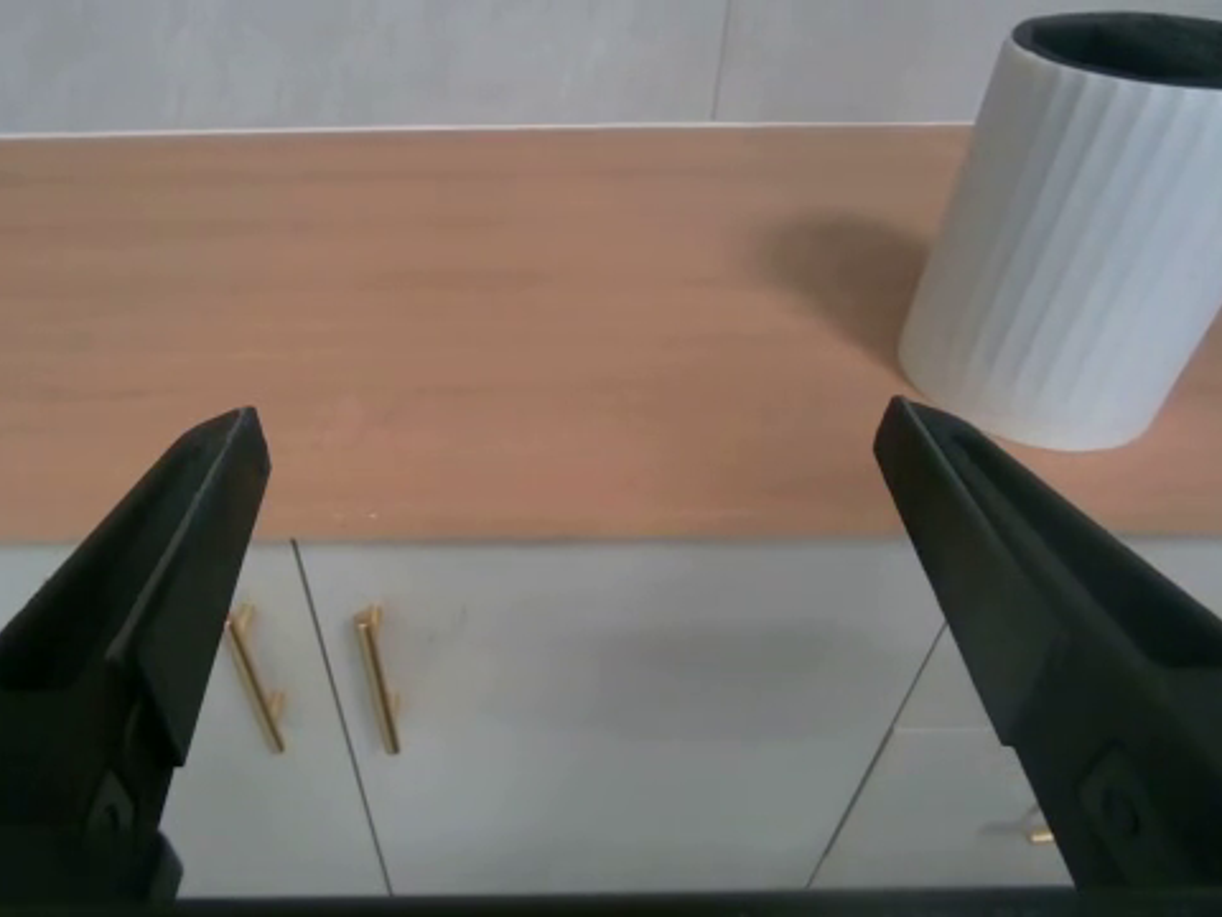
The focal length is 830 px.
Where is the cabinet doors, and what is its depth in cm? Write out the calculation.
Location: (591, 739)
Edge pixels: (346, 719), (893, 715)
Apparent span = √((893 - 346)² + (719 - 715)²) = 547 px
Real span ≈ 38.5 cm
Depth = focal length · real span / apparent span = 830 · 38.5 / 547 = 58.4 cm
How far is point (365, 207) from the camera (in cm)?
71.5
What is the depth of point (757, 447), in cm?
45.9
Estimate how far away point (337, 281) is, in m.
0.614
